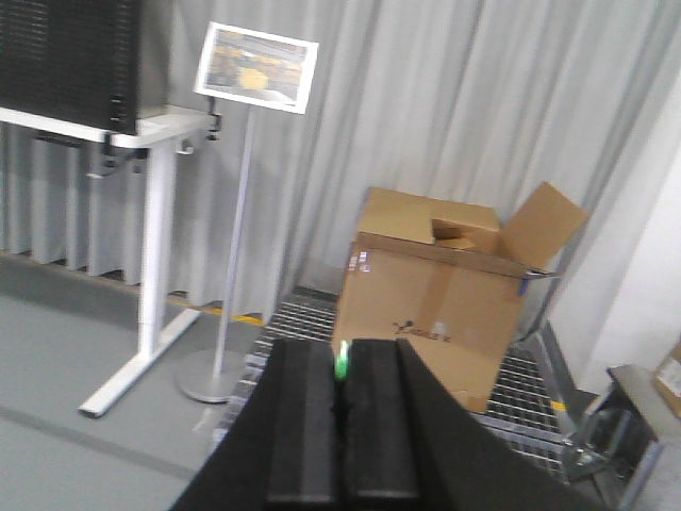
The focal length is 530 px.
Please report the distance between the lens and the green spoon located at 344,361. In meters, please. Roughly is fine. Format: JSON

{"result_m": 0.1}

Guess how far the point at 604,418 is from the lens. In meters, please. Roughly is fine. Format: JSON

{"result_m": 1.6}

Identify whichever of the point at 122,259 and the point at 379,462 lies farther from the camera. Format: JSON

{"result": "point at 122,259"}

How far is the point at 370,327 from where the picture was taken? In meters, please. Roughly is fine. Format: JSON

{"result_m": 1.5}

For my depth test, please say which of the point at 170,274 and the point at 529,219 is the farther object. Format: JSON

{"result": "point at 170,274"}

